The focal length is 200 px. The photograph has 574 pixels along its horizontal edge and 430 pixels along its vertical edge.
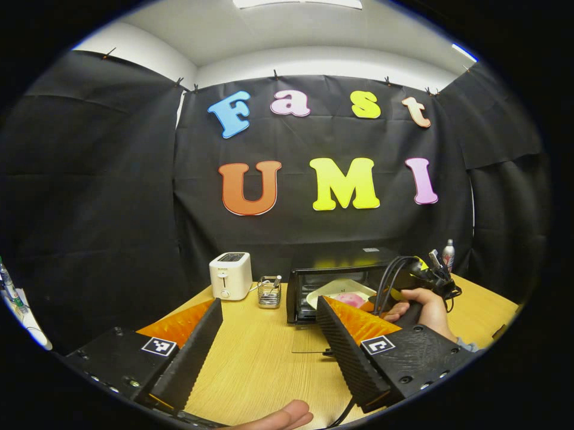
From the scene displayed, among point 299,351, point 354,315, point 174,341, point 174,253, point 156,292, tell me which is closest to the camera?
point 174,341

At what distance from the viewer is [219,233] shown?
828 millimetres

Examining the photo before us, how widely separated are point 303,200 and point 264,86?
81.7cm

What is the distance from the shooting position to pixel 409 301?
0.22 m

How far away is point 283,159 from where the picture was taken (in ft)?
2.89

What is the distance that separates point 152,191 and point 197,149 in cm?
34.7

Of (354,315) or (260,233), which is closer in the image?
(354,315)

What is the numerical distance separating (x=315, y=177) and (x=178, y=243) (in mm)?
736

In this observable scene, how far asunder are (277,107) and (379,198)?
2.491ft

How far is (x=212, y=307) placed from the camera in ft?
0.38

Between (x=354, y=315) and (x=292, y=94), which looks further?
(x=292, y=94)

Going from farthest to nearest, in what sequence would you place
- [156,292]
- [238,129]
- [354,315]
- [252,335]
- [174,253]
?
1. [238,129]
2. [174,253]
3. [156,292]
4. [252,335]
5. [354,315]

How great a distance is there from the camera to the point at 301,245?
0.83 m

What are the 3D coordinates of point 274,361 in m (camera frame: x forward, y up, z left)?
(0.271, -0.326, 0.016)

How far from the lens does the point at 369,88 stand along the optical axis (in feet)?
2.99

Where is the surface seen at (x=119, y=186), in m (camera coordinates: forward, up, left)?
(0.511, 0.128, 0.631)

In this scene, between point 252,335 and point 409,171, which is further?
point 409,171

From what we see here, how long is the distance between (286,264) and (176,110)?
1.09m

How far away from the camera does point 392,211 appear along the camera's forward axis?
0.82 m

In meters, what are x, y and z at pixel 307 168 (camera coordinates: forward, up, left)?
(0.878, 0.248, -0.100)

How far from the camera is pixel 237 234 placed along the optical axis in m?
0.83

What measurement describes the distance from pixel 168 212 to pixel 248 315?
62.7cm

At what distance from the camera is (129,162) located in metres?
0.55
